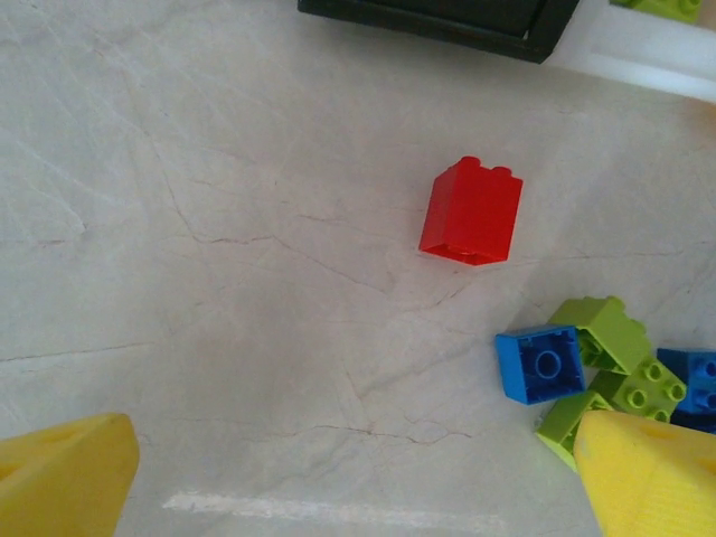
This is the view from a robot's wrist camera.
> need distance the point at column 203, row 433 to the point at column 478, row 405
[m]
0.132
> I want the one farther from the camera, the point at column 677, row 209 or the point at column 239, row 368.
point at column 677, row 209
> How far back from the lens is the point at column 103, row 291? [m]
0.192
> I want to know how far the point at column 270, row 83 is from the point at column 239, row 368. [m]
0.136
> how far is the point at column 103, row 291 from the point at column 677, row 209 in real life
[m]
0.304
> Tell me the distance from the camera to the point at column 478, row 405. [m]
0.219
